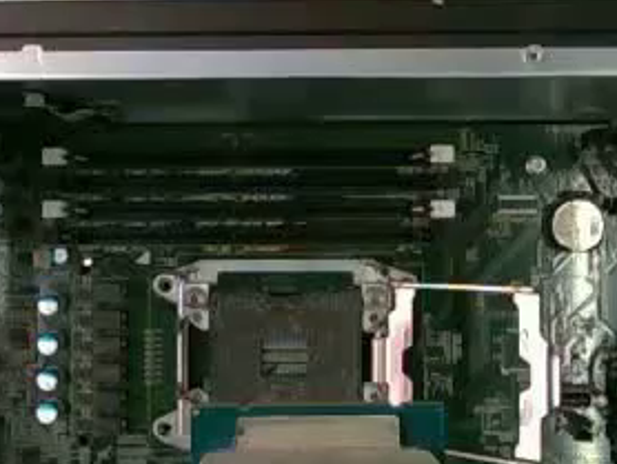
Input: Depth estimate for the spot at column 367, row 356, please. Reply in plain English.
Output: From the viewpoint of this photo, the spot at column 367, row 356 is 34.4 centimeters away.
Input: Tell me the distance from the viewpoint to the spot at column 360, row 138. Reply in plain English.
Output: The camera is separated from the spot at column 360, row 138 by 34.7 centimeters.
Input: Which of the two, the spot at column 613, row 163 or the spot at column 491, row 83, is further from the camera? Reply in plain English.
Output: Of the spot at column 613, row 163 and the spot at column 491, row 83, the more remote from the camera is the spot at column 613, row 163.
Input: What distance is the spot at column 376, row 238 from the camera at? Reply in plain English.
Output: The spot at column 376, row 238 appears at a camera distance of 34.7 centimeters.
Input: How far off is the spot at column 322, row 154 from whoever took this picture? Reply in plain English.
Output: The z-distance from the camera to the spot at column 322, row 154 is 34.7 centimeters.
Input: What's the depth to the spot at column 305, row 325? Reply in plain English.
Output: From where the picture was taken, the spot at column 305, row 325 is about 34.4 centimeters away.
Input: Say how far the spot at column 367, row 356 is from the spot at column 613, row 163. Reply in plain English.
Output: Measured in 3D, the distance from the spot at column 367, row 356 to the spot at column 613, row 163 is 12.3 centimeters.
